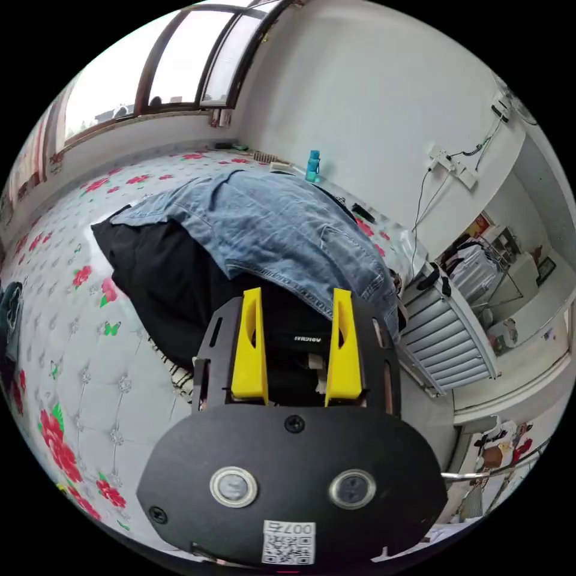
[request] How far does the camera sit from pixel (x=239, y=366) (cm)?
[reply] 6.9cm
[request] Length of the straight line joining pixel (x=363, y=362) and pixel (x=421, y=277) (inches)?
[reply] 33.2in
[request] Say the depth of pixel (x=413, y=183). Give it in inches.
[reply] 24.7in
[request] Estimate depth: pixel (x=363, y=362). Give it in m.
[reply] 0.068m
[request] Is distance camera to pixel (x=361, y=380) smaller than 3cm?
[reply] No
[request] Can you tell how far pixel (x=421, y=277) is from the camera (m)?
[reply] 0.657m
